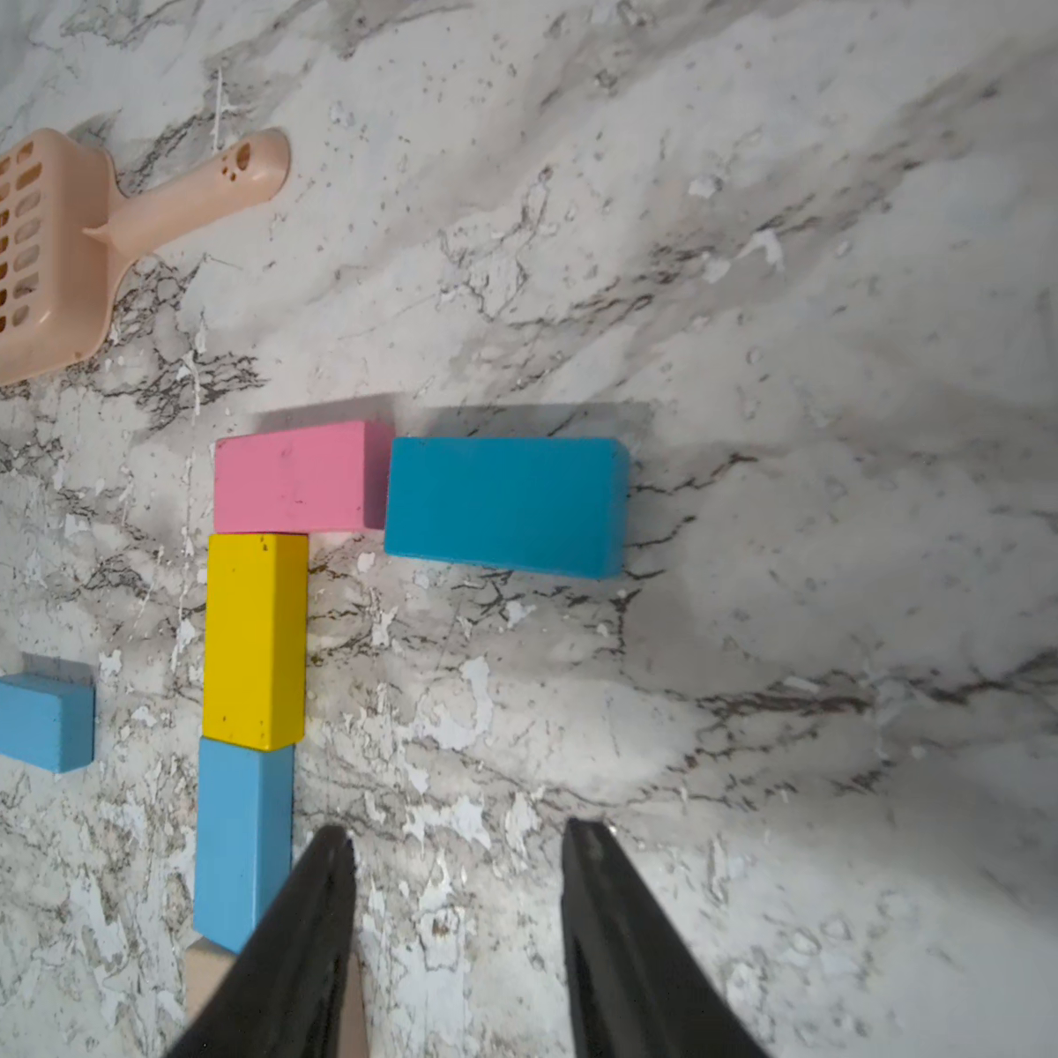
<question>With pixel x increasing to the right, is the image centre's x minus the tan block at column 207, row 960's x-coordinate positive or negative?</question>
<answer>Positive</answer>
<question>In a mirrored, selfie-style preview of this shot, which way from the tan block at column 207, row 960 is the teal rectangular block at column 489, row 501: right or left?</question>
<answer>Left</answer>
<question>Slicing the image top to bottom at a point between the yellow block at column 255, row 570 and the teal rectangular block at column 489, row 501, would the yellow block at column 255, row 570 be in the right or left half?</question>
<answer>Left</answer>
